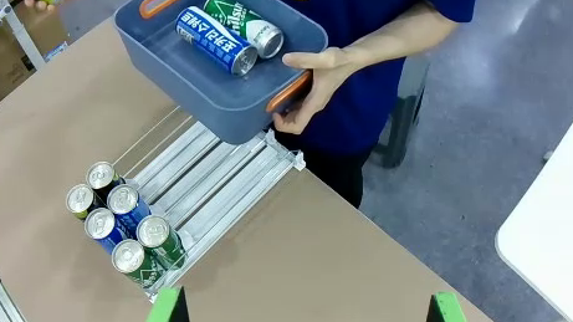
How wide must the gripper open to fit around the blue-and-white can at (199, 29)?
45 mm
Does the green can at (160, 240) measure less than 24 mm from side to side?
no
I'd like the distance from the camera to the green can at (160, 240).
641 mm
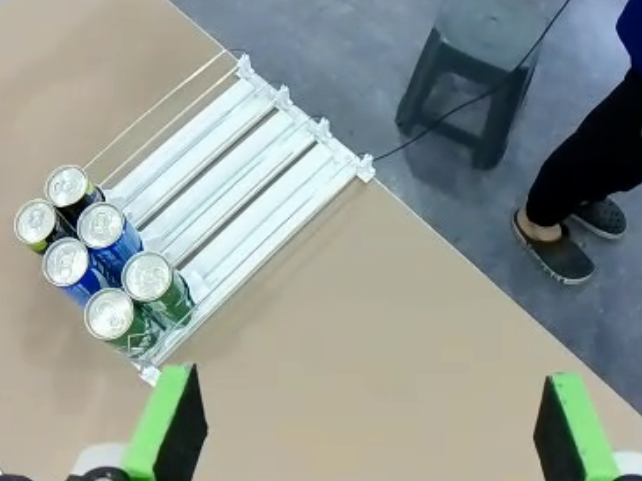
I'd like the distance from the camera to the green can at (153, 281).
597 mm
